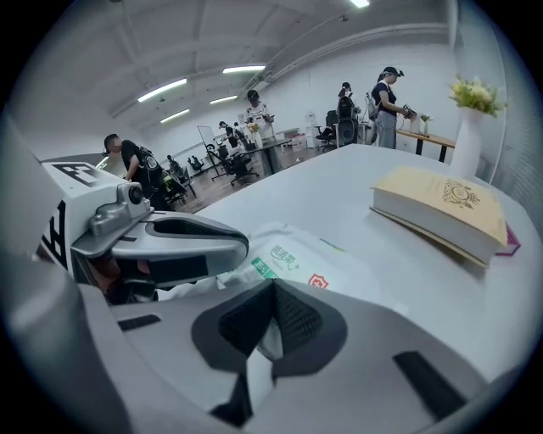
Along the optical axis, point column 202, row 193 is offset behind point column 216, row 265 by one hundred twenty-three inches.
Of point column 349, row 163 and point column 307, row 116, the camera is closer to point column 349, row 163.
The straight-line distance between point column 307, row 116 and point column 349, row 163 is one hundred seventy-seven inches.
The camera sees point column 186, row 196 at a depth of one hundred thirty-nine inches.
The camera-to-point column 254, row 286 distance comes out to four inches.
